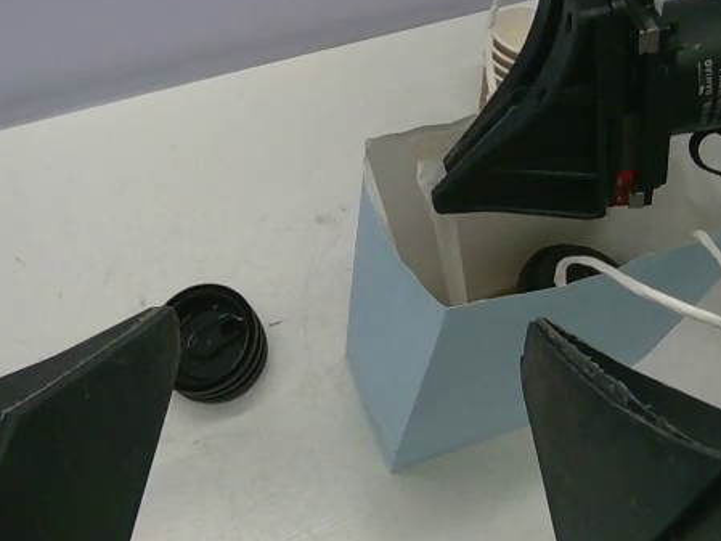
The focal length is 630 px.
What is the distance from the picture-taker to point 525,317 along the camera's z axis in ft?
1.030

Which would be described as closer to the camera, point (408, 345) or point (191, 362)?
point (408, 345)

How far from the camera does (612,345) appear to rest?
15.99 inches

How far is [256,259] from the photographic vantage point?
24.30 inches

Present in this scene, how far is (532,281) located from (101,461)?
40.1 cm

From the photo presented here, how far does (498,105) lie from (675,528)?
0.816ft

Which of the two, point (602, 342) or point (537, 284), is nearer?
point (602, 342)

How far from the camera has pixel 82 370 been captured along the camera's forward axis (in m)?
0.104

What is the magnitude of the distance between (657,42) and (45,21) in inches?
25.70

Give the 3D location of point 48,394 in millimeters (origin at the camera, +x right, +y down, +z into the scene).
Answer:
(-46, 18, 94)

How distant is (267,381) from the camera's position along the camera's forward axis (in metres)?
0.547

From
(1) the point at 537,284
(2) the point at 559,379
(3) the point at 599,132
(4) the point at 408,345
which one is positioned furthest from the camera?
(1) the point at 537,284

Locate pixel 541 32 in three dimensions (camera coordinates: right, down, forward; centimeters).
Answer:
(8.0, -10.4, 27.3)

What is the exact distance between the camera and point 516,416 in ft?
1.604

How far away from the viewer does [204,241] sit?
62.6 cm

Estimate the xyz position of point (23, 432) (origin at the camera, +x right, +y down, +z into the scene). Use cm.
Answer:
(-4.5, 2.2, 8.6)

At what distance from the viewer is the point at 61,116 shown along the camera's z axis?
0.715 meters

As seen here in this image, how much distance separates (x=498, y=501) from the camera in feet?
1.635

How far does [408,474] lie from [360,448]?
44 mm

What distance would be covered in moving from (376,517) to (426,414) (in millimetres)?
133

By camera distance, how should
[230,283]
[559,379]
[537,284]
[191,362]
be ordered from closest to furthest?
1. [559,379]
2. [537,284]
3. [191,362]
4. [230,283]

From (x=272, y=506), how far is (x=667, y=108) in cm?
39.4

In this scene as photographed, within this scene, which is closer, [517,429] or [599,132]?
[599,132]
